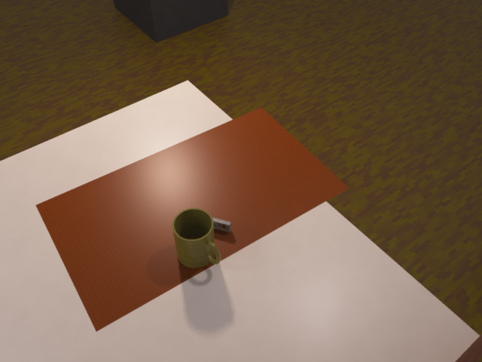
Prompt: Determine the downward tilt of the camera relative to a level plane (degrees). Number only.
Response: 49

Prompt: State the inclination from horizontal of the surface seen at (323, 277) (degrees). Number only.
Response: 0

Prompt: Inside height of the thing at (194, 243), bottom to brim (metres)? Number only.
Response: 0.102

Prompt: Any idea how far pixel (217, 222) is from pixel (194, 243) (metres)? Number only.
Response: 0.134

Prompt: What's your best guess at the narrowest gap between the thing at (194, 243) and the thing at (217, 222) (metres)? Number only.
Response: 0.030

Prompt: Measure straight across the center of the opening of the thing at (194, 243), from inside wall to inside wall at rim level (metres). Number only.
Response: 0.080

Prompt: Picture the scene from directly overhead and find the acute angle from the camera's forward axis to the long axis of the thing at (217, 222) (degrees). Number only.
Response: 74

